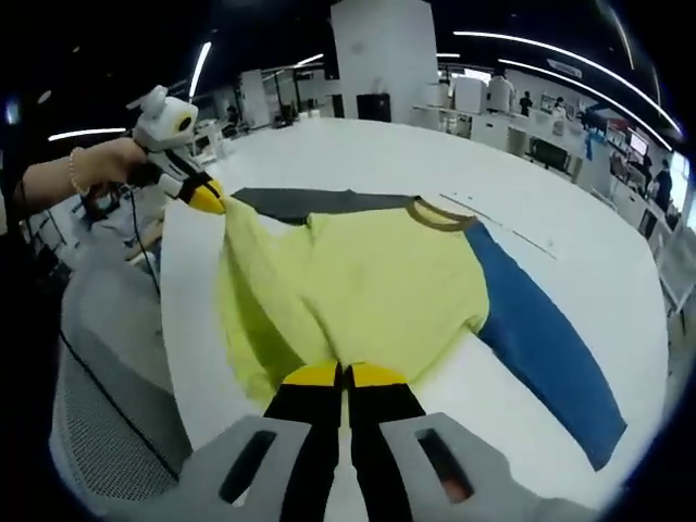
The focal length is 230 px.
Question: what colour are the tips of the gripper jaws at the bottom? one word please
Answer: yellow

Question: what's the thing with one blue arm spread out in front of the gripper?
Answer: it's a long-sleeved top lying on the table.

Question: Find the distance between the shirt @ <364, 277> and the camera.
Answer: 0.294 metres

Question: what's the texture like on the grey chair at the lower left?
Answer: it has a fine mesh texture.

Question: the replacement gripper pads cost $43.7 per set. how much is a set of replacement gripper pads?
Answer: $43.7 per set

